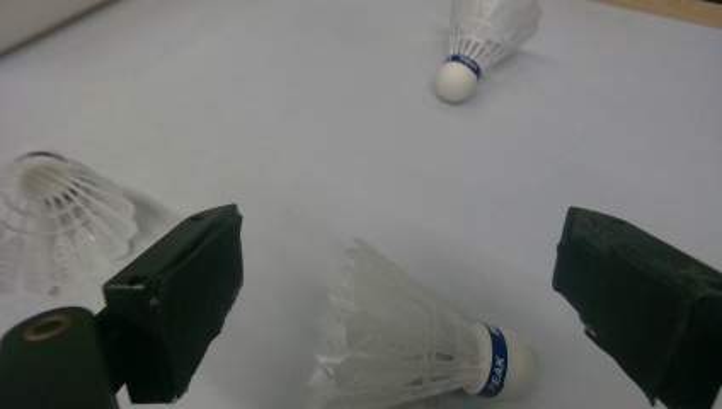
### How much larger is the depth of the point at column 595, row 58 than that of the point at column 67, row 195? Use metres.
0.094 m

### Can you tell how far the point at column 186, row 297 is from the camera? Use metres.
0.068 m

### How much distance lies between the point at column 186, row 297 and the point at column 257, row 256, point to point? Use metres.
0.119 m

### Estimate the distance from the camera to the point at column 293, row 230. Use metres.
0.194 m

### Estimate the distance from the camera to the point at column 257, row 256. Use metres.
0.185 m

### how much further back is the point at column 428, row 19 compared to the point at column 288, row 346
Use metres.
0.150 m

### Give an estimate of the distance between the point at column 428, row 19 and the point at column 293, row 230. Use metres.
0.225 m

